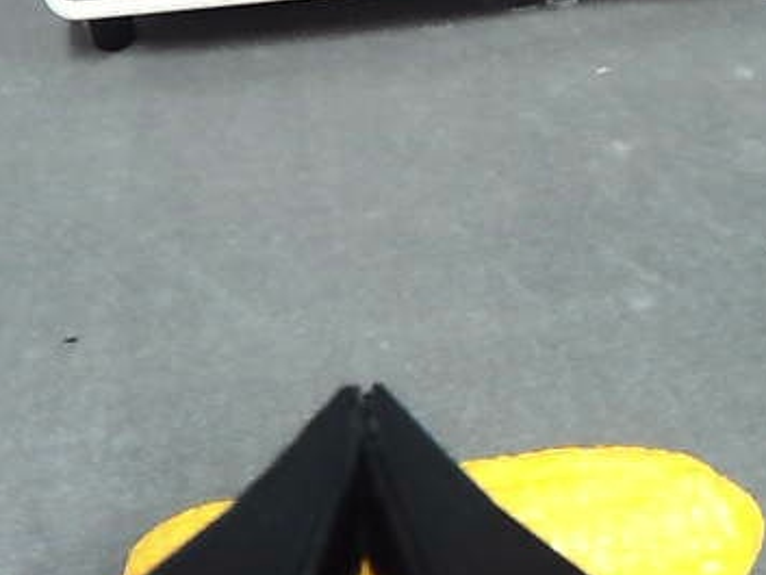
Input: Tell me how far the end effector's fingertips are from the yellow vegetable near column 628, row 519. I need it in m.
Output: Distance is 0.093 m.
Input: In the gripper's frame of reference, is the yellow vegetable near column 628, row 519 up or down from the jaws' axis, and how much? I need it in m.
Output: It's 0.053 m down in the gripper's frame.
